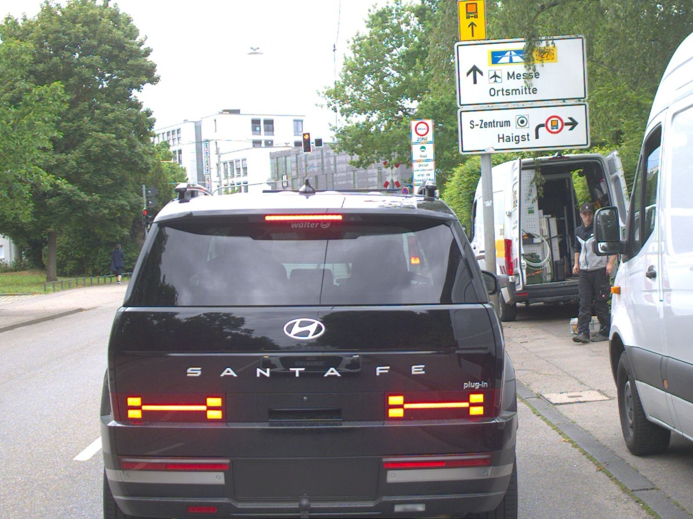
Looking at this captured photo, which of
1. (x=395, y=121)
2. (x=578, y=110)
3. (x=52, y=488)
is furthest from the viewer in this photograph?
(x=395, y=121)

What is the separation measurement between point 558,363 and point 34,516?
31.3 feet

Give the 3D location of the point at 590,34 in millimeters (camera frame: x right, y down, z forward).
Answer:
(4234, -3871, 25642)

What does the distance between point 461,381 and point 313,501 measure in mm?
817

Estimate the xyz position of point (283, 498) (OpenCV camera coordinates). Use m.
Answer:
(-0.26, 0.97, 6.03)

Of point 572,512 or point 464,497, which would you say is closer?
point 464,497

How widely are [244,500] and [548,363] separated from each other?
11.3 meters

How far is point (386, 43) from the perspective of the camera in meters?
61.4

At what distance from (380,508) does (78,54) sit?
178ft

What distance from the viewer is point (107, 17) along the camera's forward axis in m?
59.2

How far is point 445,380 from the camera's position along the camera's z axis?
6.00m

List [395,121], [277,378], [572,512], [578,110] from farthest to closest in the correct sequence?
[395,121] > [578,110] > [572,512] > [277,378]

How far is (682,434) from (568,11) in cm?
1759

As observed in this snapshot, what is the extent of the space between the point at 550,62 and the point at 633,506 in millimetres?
15107

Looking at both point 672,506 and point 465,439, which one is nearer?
point 465,439

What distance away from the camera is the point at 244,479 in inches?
234

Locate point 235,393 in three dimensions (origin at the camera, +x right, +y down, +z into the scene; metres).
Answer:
(-0.45, 0.54, 6.00)

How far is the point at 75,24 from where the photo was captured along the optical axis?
5974cm

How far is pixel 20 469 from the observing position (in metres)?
9.77

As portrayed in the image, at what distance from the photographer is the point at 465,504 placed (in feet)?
19.7

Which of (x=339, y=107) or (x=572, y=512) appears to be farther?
(x=339, y=107)

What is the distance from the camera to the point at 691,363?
26.2ft

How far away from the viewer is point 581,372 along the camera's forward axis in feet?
51.1
